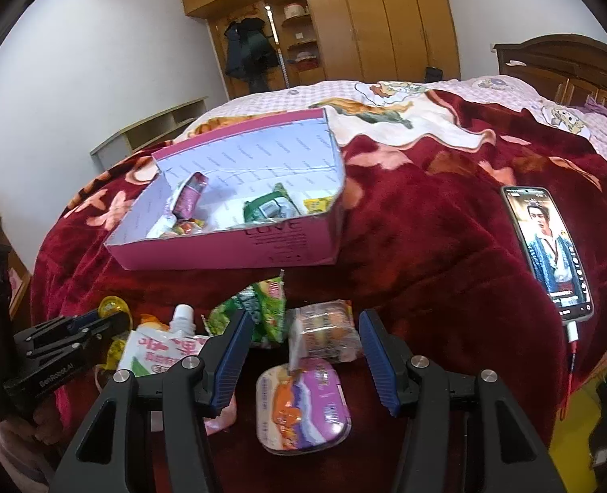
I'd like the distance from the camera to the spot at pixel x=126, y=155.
Somewhere near 117.1 cm.
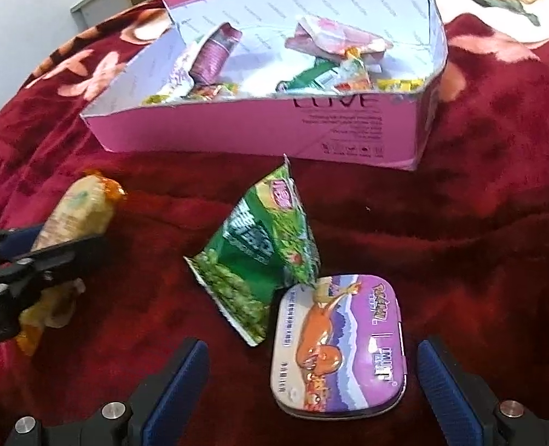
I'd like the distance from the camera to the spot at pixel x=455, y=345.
Somewhere near 10.5 cm.
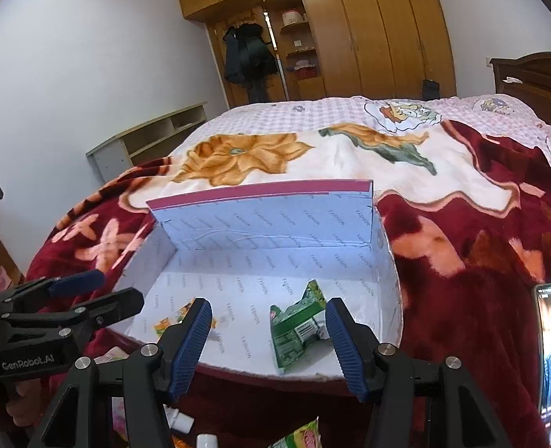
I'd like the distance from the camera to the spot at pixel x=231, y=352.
Somewhere near 19.3 cm.
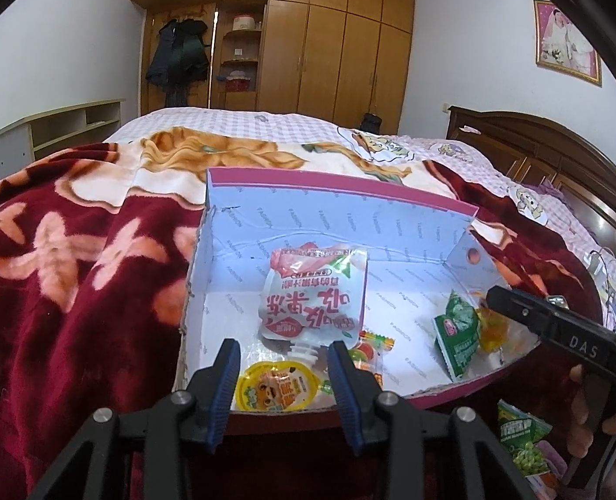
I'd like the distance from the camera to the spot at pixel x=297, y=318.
Somewhere near 16.7 cm.
